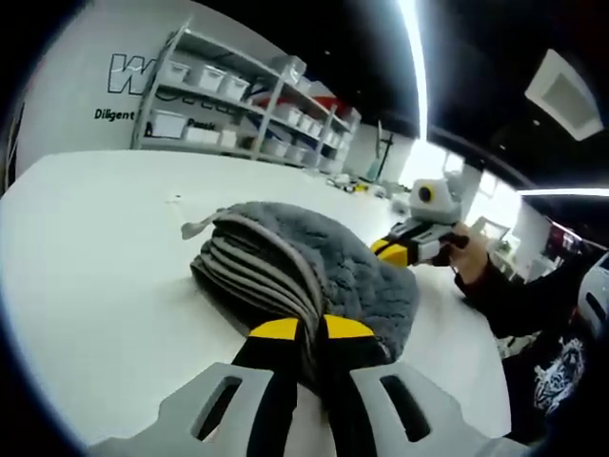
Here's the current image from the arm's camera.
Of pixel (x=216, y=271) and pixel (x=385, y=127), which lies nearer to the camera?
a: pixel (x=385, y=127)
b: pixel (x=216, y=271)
b

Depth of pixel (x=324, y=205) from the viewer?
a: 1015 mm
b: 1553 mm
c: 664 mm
c

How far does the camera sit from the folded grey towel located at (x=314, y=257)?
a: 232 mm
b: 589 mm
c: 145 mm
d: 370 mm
c

